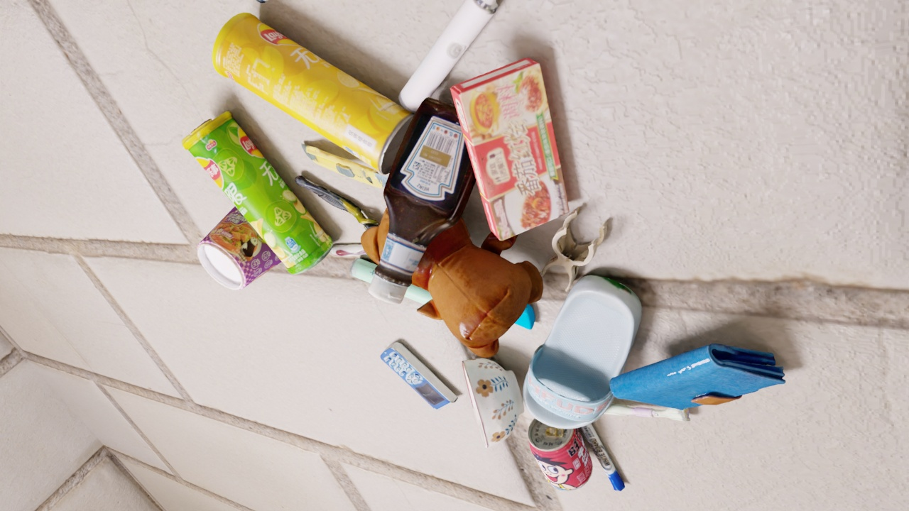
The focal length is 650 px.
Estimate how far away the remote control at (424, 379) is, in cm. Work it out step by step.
Edges: (387, 347), (448, 404)
Actual span across the line of sight ≈ 12.2 cm
Span in pixels = √((448 − 387)² + (404 − 347)²) = 83 px
Depth = focal length × actual span / span in pixels = 650 × 12.2 / 83 = 95.5 cm
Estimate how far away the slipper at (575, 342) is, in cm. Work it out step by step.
Edges: (607, 278), (555, 427)
Actual span across the line of sight ≈ 17.5 cm
Span in pixels = √((607 − 555)² + (427 − 278)²) = 158 px
Depth = focal length × actual span / span in pixels = 650 × 17.5 / 158 = 72.0 cm
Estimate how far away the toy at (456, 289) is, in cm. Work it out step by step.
Edges: (383, 211), (518, 317)
Actual span across the line of sight ≈ 18.2 cm
Span in pixels = √((518 − 383)² + (317 − 211)²) = 172 px
Depth = focal length × actual span / span in pixels = 650 × 18.2 / 172 = 68.8 cm
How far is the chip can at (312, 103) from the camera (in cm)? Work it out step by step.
Edges: (219, 33), (400, 144)
Actual span across the line of sight ≈ 21.8 cm
Span in pixels = √((400 − 219)² + (144 − 33)²) = 212 px
Depth = focal length × actual span / span in pixels = 650 × 21.8 / 212 = 66.8 cm
